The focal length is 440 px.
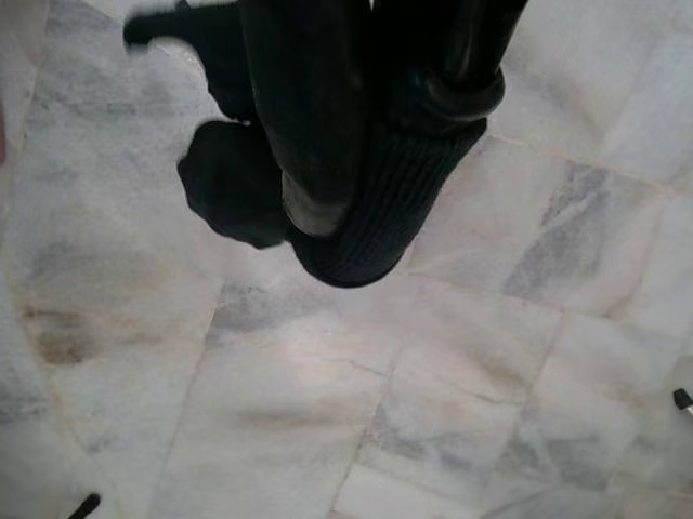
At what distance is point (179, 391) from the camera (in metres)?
0.741

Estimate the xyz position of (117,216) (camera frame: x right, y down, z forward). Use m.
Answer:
(-0.359, -0.060, 0.670)

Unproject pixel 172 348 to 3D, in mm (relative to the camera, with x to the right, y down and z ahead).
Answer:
(-293, 155, 719)

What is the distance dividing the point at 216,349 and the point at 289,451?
0.223m

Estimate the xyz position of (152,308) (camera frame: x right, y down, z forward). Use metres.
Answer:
(-0.321, 0.087, 0.705)

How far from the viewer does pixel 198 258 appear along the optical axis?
2.274 feet

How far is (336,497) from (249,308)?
0.384 meters

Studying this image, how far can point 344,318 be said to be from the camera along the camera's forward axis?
2.447 ft

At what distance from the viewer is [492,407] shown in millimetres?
799

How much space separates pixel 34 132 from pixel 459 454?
88.3cm

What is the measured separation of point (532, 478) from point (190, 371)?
0.673 meters

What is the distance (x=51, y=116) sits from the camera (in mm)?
633

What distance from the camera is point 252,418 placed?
0.773m

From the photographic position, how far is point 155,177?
660 millimetres

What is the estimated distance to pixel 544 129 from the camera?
0.723 meters

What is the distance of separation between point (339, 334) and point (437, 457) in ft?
0.989

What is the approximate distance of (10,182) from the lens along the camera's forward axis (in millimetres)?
652

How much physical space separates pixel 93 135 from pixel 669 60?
895 millimetres
